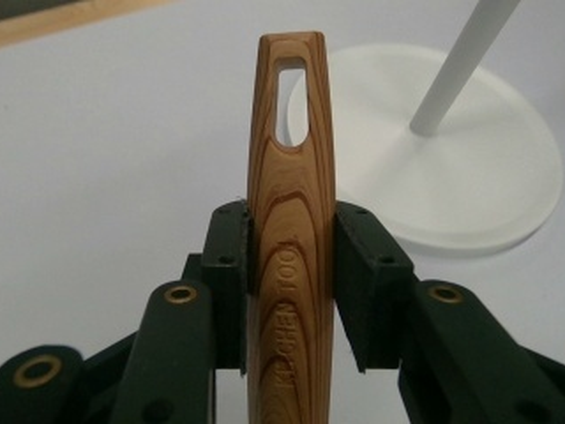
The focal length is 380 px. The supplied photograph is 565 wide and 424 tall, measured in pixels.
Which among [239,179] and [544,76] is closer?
[239,179]

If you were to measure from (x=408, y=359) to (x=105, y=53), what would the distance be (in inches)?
13.88

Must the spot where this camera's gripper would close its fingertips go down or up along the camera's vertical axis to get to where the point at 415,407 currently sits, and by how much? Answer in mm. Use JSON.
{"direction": "down", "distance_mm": 27}

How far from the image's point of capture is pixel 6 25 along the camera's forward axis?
1.203 feet

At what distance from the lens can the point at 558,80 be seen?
0.374 metres

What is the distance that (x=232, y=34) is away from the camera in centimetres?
35.8

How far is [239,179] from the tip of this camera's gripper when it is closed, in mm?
158

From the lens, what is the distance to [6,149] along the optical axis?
257 mm

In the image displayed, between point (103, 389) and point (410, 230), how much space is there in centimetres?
22.4

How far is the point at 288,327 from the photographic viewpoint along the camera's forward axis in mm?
92

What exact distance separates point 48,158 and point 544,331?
33.8 centimetres

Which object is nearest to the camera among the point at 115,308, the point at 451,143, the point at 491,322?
the point at 491,322

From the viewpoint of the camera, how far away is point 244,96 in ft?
1.025

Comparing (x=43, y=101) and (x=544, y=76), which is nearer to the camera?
(x=43, y=101)

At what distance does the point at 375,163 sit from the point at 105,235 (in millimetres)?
193

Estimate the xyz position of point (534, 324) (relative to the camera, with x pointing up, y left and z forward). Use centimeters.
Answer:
(-6.7, -14.9, 24.0)

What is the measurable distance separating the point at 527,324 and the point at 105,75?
354 mm

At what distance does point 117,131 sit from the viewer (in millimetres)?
277

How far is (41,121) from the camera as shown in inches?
10.85

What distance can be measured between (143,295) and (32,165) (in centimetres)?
13.1

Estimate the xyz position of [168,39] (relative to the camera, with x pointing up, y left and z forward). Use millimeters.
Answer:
(159, 105, 345)

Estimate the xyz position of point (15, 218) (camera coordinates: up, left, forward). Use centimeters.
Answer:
(-0.4, 17.0, 22.8)

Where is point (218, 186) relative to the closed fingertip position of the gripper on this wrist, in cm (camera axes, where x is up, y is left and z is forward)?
(2.5, 4.4, 14.6)

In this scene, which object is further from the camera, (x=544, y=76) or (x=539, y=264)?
(x=544, y=76)

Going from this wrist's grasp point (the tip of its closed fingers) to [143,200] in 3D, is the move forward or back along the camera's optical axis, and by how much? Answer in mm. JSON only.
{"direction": "forward", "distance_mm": 133}

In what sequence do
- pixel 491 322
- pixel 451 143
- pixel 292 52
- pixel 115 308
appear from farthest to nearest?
pixel 451 143 > pixel 115 308 > pixel 292 52 > pixel 491 322

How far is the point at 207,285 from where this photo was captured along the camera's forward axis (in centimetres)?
7.4
